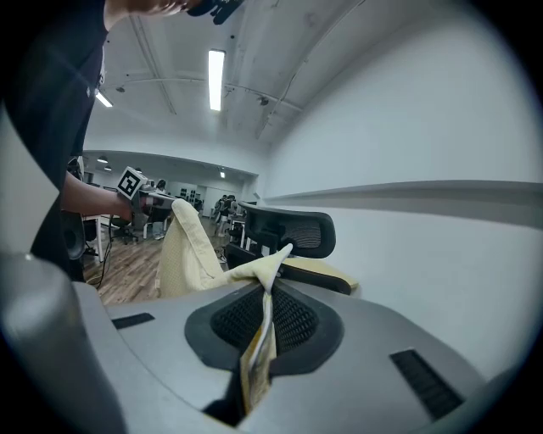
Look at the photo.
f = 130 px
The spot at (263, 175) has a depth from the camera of 3.4 m.
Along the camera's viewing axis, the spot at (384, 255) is 0.7 m out.
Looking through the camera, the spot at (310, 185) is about 1.5 m away.
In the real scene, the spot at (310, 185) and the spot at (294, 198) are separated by 0.6 m, point to point.
